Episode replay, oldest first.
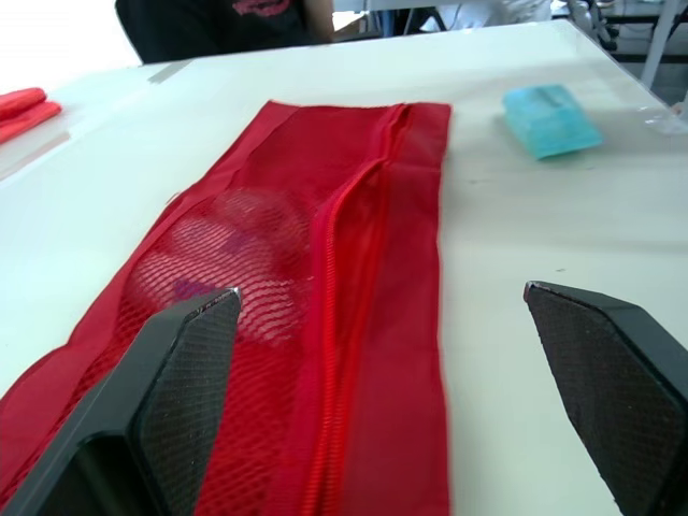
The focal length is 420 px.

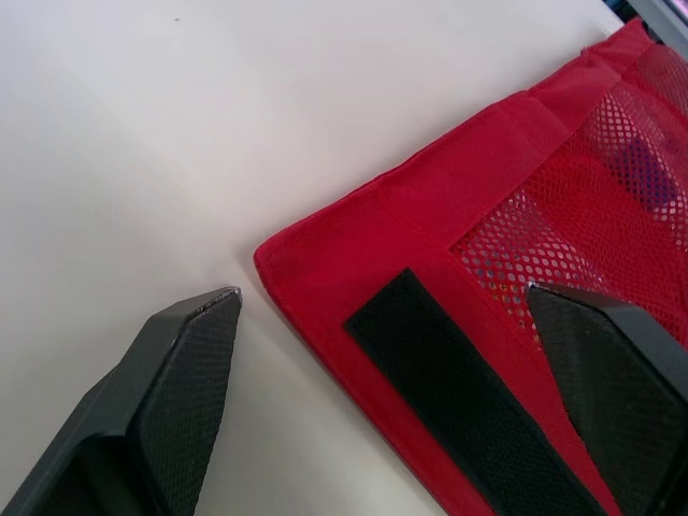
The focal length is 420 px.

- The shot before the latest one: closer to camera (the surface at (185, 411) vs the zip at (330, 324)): the surface at (185, 411)
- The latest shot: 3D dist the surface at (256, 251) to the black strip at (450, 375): 0.057 m
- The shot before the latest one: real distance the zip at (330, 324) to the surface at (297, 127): 0.229 m
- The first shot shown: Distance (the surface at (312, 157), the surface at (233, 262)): 0.131 m
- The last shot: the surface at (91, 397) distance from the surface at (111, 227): 0.046 m
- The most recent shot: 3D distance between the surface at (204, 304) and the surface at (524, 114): 0.156 m
